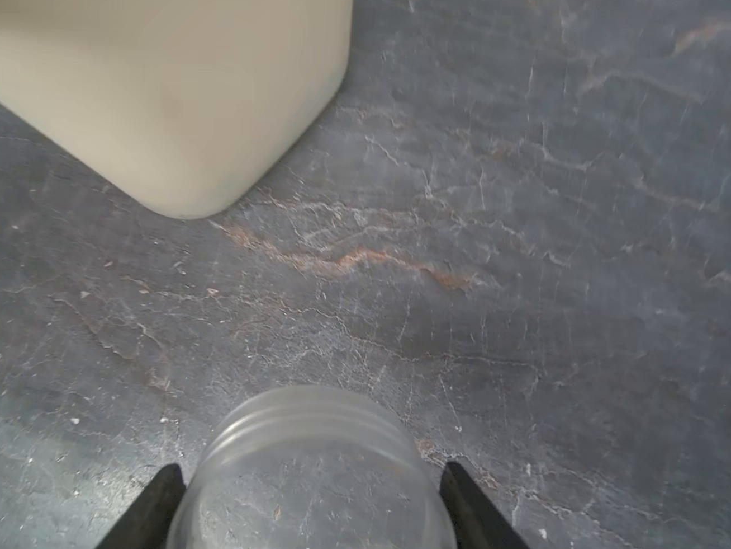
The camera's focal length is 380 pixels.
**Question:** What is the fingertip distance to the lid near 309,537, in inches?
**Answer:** 0.6

